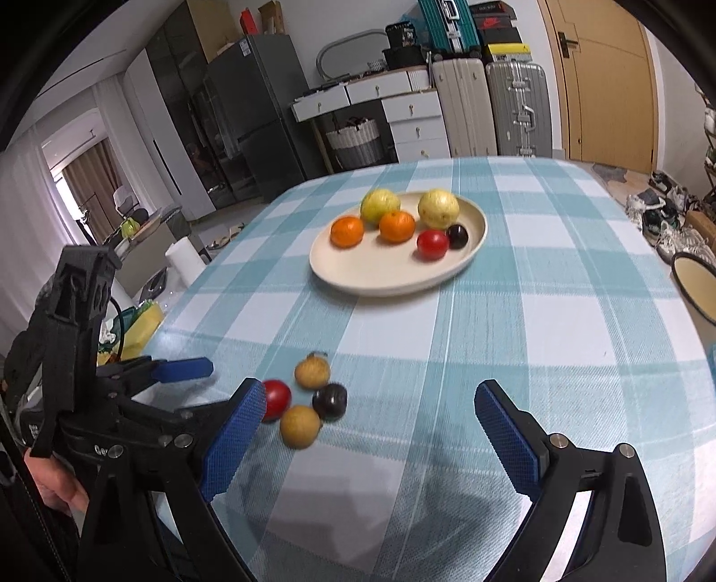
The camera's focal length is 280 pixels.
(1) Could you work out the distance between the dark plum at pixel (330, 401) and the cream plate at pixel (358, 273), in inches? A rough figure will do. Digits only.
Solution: 6
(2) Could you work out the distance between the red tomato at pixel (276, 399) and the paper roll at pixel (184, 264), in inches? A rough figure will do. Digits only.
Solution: 23
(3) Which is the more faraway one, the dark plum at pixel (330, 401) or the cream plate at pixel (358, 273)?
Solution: cream plate
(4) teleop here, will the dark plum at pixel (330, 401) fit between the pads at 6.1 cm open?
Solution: yes
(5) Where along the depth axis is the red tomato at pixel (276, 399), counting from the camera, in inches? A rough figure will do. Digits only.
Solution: 7
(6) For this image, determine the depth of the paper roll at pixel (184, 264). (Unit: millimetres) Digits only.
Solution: 565
